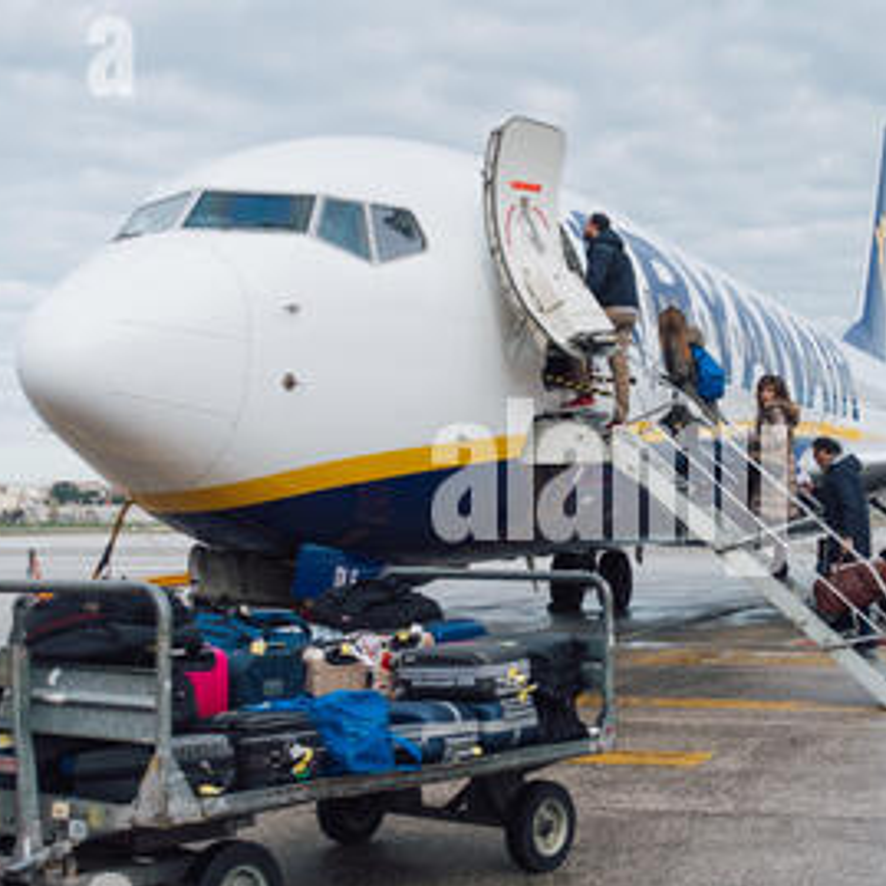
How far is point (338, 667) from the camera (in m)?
5.625
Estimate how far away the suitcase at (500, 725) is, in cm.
534.0
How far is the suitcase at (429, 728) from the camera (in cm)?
509.8
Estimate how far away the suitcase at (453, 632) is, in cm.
647.3
